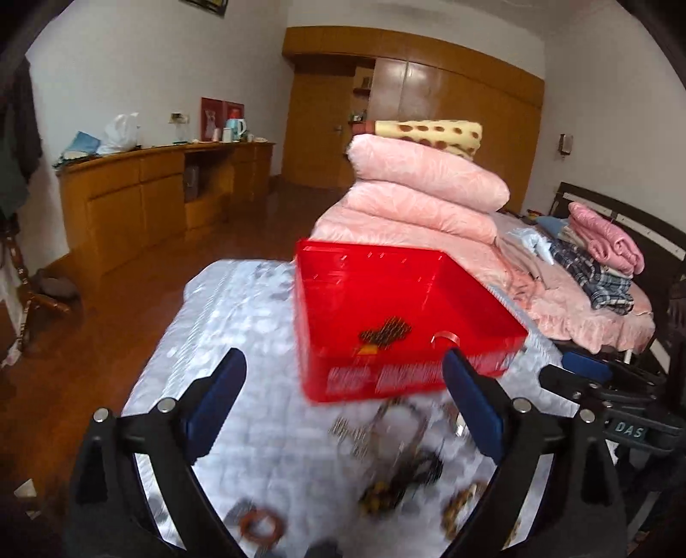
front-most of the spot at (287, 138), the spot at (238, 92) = the spot at (238, 92)
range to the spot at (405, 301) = 0.40 metres
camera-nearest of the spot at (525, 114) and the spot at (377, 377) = the spot at (377, 377)
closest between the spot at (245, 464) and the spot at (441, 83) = the spot at (245, 464)
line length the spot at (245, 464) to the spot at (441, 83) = 3.77 metres
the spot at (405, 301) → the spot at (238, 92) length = 3.05 metres
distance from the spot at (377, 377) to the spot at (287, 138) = 4.29 metres
